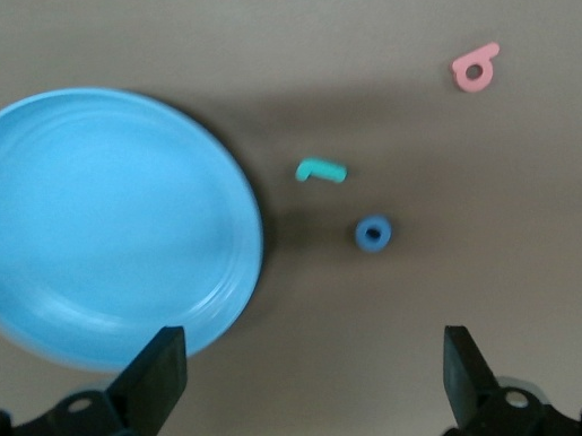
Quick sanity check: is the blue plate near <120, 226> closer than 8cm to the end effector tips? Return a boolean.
false
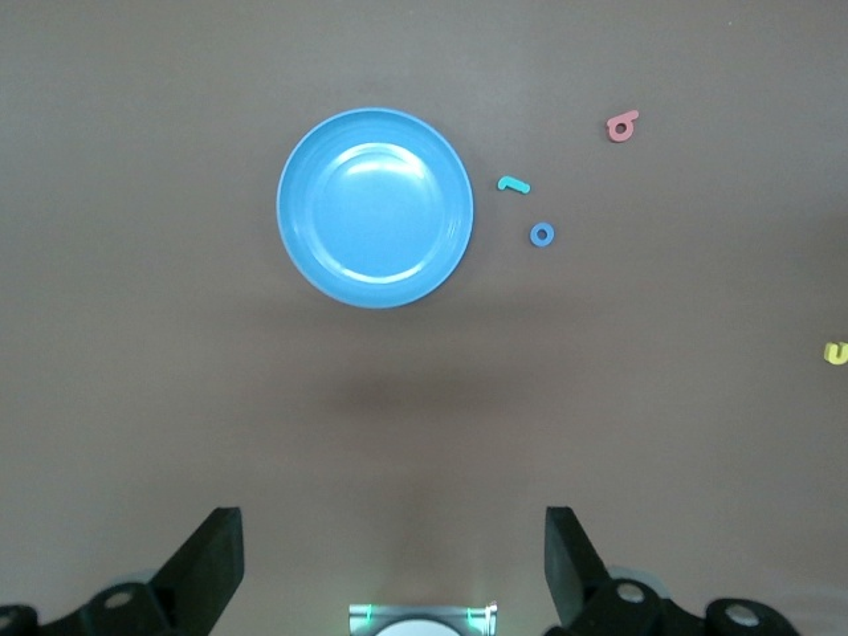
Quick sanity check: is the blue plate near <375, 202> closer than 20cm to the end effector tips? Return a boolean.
false
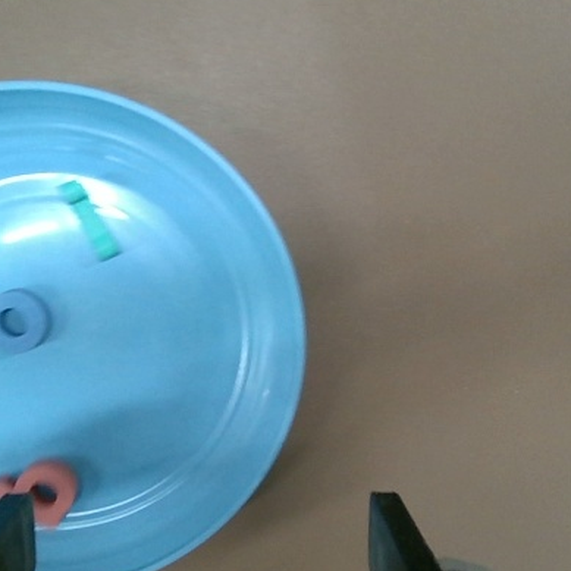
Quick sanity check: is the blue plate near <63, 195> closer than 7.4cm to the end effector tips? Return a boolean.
false
